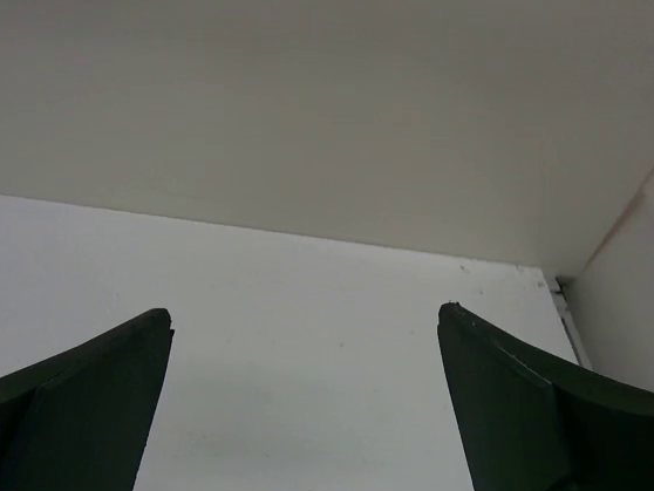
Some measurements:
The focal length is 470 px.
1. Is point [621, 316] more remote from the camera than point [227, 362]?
yes
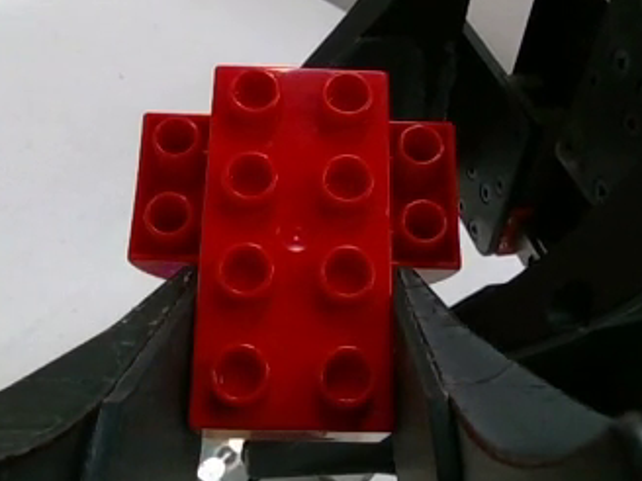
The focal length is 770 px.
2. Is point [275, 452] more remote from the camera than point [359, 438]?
yes
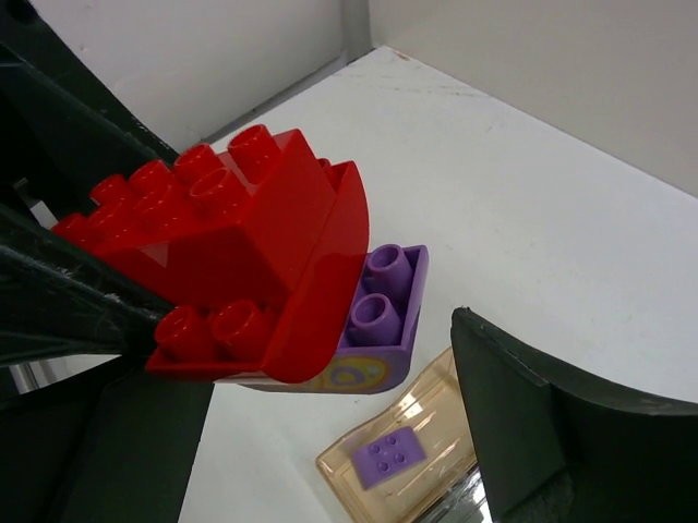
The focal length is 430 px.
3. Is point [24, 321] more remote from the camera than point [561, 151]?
no
